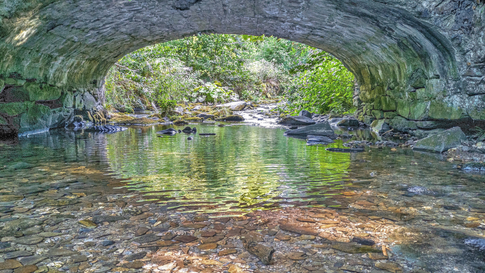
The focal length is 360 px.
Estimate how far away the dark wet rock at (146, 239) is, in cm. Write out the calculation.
Endpoints: (133, 241), (158, 236)
Real span ≈ 15.0 cm
Span in pixels = √((158 − 133)² + (241 − 236)²) = 25 px
Depth = focal length × real span ÷ span in pixels = 360 × 15.0 ÷ 25 = 216.0 cm
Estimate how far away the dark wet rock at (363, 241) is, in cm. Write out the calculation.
Endpoints: (352, 239), (374, 243)
Real span ≈ 12.8 cm
Span in pixels = √((374 − 352)² + (243 − 239)²) = 22 px
Depth = focal length × real span ÷ span in pixels = 360 × 12.8 ÷ 22 = 209.5 cm
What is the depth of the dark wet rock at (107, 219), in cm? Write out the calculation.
Endpoints: (92, 221), (127, 217)
Real span ≈ 23.3 cm
Span in pixels = √((127 − 92)² + (221 − 217)²) = 35 px
Depth = focal length × real span ÷ span in pixels = 360 × 23.3 ÷ 35 = 239.7 cm
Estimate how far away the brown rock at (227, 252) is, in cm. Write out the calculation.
Endpoints: (218, 253), (236, 250)
Real span ≈ 9.8 cm
Span in pixels = √((236 − 218)² + (253 − 250)²) = 18 px
Depth = focal length × real span ÷ span in pixels = 360 × 9.8 ÷ 18 = 196.0 cm
